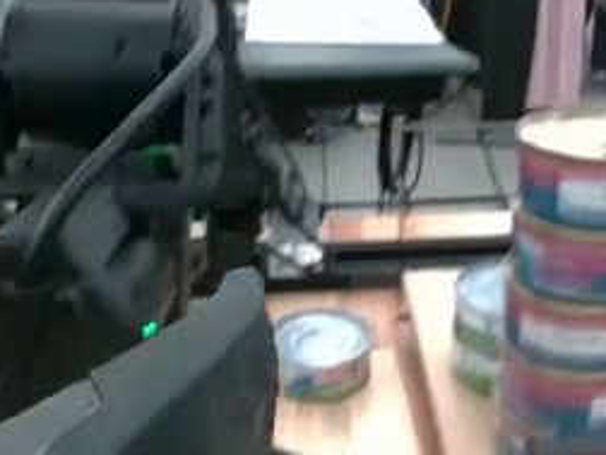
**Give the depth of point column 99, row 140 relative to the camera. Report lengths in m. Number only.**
0.308

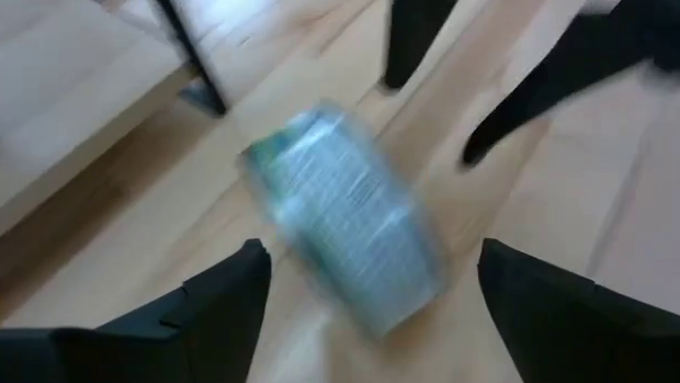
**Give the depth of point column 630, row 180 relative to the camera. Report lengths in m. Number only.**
0.170

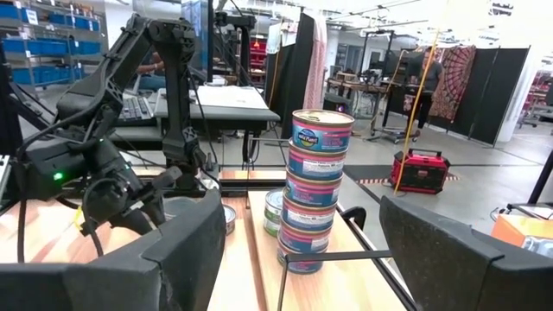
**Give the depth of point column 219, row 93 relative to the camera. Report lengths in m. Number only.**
1.275

